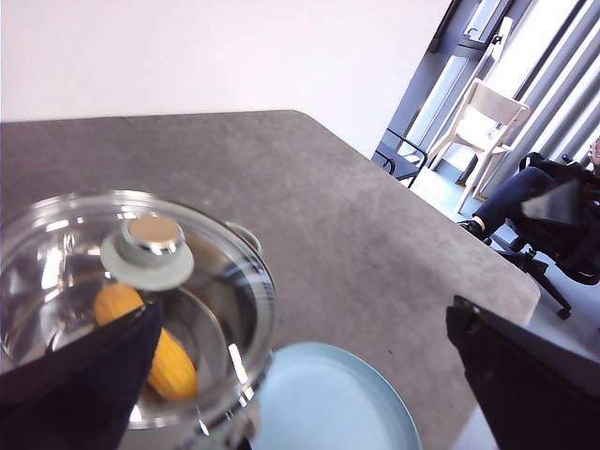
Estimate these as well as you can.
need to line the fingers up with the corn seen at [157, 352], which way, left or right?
left
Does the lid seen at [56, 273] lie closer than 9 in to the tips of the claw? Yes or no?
No.
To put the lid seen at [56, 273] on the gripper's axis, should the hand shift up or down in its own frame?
Down.
